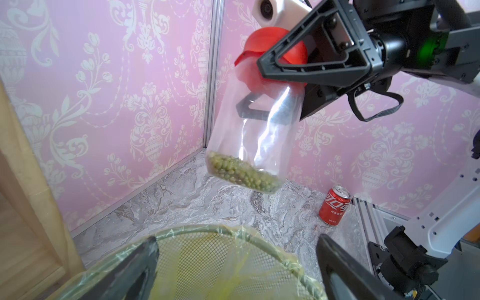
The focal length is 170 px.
Estimate the straight-line distance from the gripper tips to the red-lidded jar at pixel (254, 140). 0.068 meters
